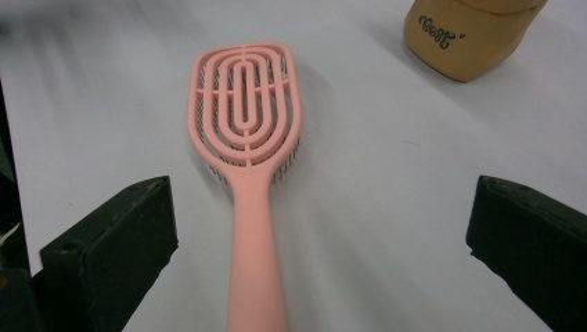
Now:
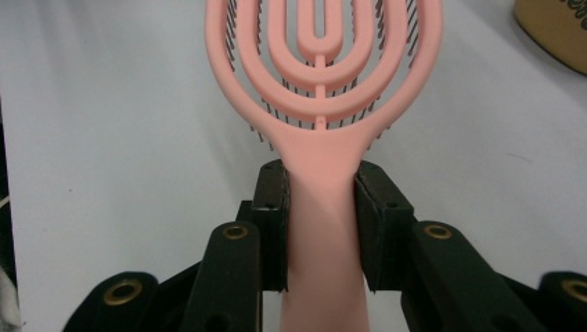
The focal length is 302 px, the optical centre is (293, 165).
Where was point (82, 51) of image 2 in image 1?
[76, 100]
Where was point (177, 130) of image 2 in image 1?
[154, 151]
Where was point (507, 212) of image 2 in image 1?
[403, 183]
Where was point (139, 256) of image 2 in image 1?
hidden
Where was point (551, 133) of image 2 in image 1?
[435, 124]
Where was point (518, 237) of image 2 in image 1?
[411, 199]
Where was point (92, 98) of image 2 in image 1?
[85, 134]
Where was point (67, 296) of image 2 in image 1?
hidden
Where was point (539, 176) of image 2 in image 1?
[426, 155]
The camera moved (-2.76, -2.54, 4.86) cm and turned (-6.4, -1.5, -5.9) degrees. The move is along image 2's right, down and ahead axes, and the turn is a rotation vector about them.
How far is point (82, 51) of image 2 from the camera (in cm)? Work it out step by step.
In image 1: (76, 100)
Lens distortion: small
Without the rotation = (76, 100) rotated by (6.4, 1.5, 5.9) degrees = (90, 43)
Shift in x = 90 - 82 = 8 px, too small to triangulate
Depth ~ 20.1 cm
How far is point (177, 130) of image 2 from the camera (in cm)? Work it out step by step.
In image 1: (154, 151)
Lens distortion: small
Without the rotation = (154, 151) rotated by (6.4, 1.5, 5.9) degrees = (165, 103)
Shift in y = 103 - 130 = -27 px
Pixels from centre = 103 - 165 = -62 px
Depth = (focal length * move down - pixels from centre * move ahead) / shift = (302 * (-2.54) - (-62) * 4.86) / (-27) = (-767.08 - (-301.32)) / (-27) = -465.76 / (-27) = 17.3 cm
